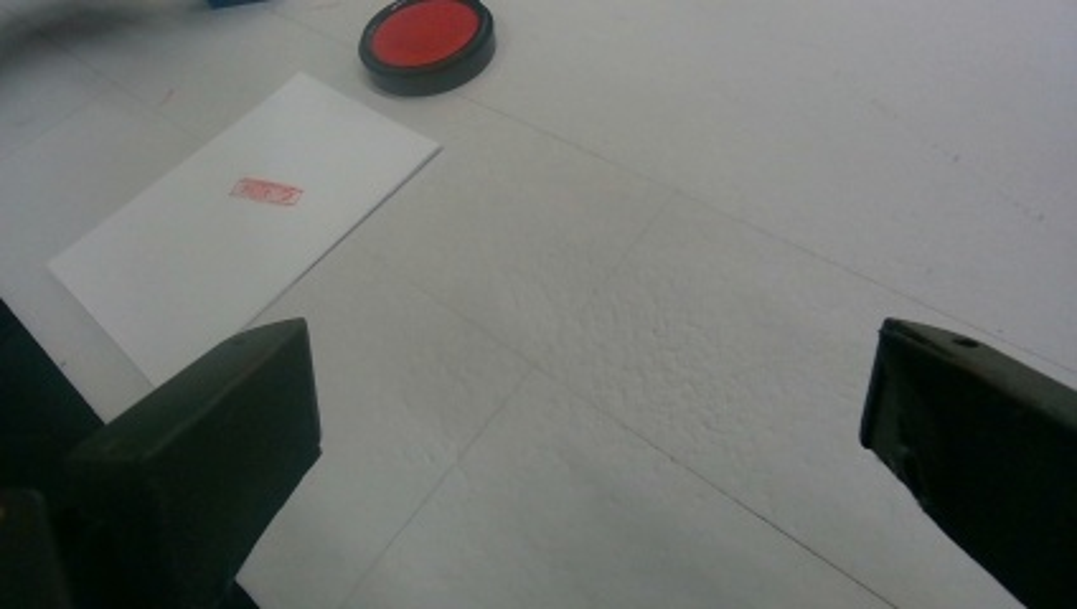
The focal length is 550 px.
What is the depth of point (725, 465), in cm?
16.5
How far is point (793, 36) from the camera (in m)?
0.26
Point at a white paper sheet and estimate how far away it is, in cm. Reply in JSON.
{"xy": [173, 272], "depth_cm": 23.1}
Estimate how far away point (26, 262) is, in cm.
24.5
